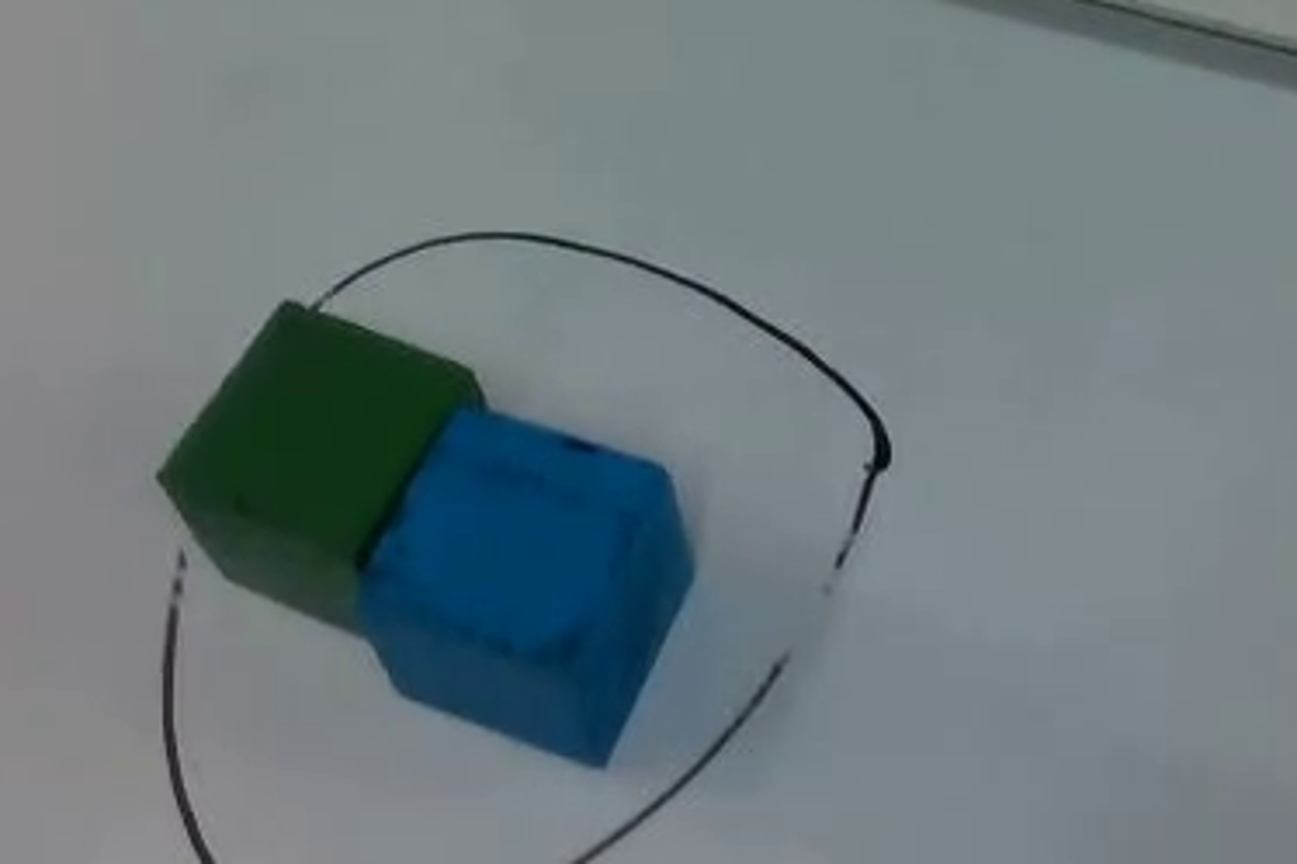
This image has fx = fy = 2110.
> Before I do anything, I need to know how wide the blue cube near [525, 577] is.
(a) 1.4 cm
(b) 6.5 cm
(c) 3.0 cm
(b)
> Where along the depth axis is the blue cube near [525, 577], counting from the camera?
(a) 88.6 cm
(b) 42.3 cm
(b)
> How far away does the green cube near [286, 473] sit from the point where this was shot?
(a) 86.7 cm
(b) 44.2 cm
(b)
